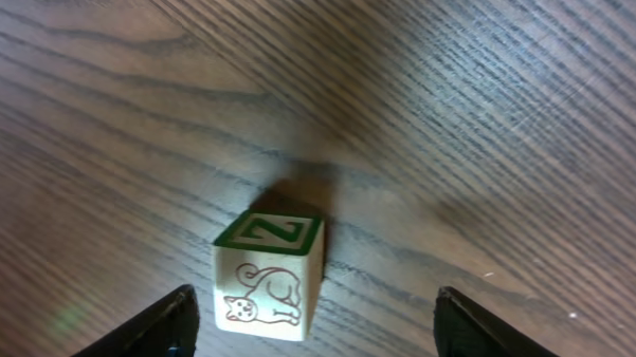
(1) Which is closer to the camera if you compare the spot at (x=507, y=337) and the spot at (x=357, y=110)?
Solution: The spot at (x=507, y=337).
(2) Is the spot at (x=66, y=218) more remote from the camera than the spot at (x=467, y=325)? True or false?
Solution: True.
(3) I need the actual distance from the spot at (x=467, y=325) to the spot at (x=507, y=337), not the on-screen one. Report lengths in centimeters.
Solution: 1.1cm.
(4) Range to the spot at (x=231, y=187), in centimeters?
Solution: 12.8cm.
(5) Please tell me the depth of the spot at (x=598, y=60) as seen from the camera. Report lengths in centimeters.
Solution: 9.8cm.
